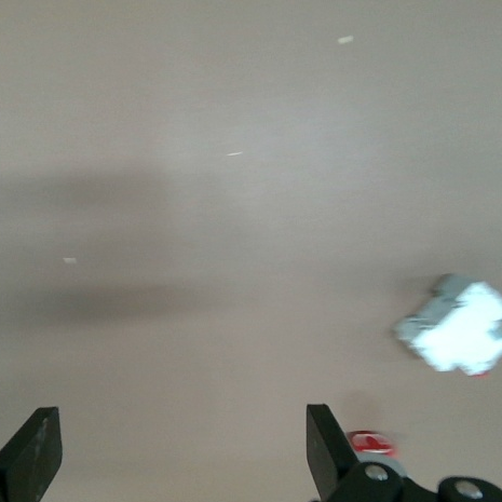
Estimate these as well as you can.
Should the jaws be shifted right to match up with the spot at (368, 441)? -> Yes.
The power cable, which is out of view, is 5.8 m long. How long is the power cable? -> The power cable is 5.8 m long.
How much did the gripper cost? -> Can't tell from the photo
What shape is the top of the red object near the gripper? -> Rounded, like an oval
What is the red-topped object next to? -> It is next to the black gripper finger on the right.
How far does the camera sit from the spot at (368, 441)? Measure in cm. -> Looks like 39.6 centimeters.
